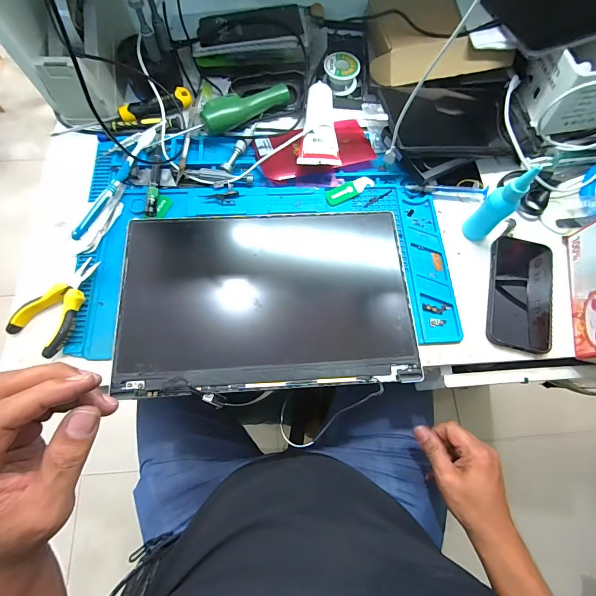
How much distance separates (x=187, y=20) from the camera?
1.617 ft

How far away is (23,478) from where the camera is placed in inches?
8.16

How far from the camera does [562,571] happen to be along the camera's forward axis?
96.2cm

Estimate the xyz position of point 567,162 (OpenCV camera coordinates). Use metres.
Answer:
(0.398, -0.200, 0.470)

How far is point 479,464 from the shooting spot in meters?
0.37

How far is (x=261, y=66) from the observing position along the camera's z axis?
508mm

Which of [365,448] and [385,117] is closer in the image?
[385,117]

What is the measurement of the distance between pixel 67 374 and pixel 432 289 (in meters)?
0.39

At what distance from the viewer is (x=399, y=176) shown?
463 millimetres

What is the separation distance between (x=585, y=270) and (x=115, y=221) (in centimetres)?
60.8

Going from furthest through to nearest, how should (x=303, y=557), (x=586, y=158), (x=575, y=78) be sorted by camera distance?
1. (x=586, y=158)
2. (x=575, y=78)
3. (x=303, y=557)

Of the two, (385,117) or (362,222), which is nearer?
(385,117)

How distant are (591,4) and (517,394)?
1.03 m

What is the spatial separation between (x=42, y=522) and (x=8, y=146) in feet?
6.29

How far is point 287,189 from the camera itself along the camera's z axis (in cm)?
44.7

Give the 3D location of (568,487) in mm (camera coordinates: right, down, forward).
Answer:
(872, 610, 1026)

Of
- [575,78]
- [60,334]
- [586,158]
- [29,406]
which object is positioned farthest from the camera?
[586,158]

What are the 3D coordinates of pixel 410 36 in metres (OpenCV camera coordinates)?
(0.163, -0.377, 0.459)

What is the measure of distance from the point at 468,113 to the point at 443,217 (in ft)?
0.77

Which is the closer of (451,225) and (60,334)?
(60,334)

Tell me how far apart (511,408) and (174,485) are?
3.661 feet

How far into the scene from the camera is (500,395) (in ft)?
3.60

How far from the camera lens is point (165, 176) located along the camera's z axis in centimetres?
45.2
